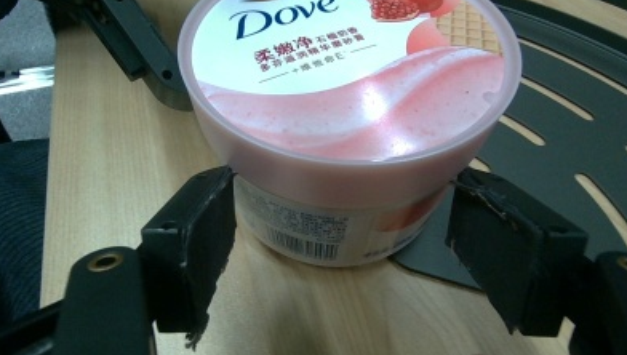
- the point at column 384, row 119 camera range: 7.5 cm.
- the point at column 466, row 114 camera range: 7.5 cm.
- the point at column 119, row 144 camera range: 17.3 cm.
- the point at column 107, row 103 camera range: 18.9 cm.
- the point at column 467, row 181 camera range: 8.7 cm.
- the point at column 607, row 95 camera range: 20.7 cm.
